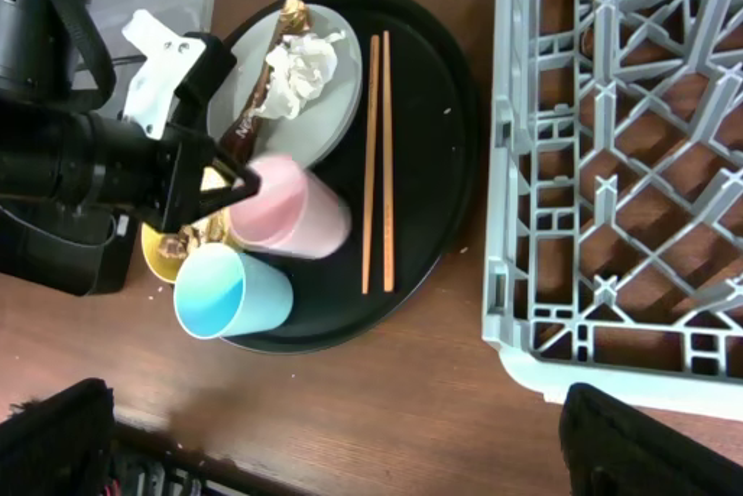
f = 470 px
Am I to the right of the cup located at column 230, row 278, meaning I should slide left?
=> yes
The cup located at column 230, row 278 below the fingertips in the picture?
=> No.
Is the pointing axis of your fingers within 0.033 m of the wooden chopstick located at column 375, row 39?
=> no
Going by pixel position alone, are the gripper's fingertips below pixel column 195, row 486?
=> No.
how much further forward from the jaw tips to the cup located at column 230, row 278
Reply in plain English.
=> The gripper's remaining advance to be level with the cup located at column 230, row 278 is 28.8 cm.
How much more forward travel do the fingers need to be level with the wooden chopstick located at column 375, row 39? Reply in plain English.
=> Looking down the gripper's axis, the fingertips are behind the wooden chopstick located at column 375, row 39 by 40.5 cm.
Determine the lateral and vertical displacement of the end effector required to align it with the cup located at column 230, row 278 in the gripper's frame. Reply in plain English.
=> To line the gripper up with the cup located at column 230, row 278 in its own frame, it should move 9.3 cm to the left and 13.6 cm down.
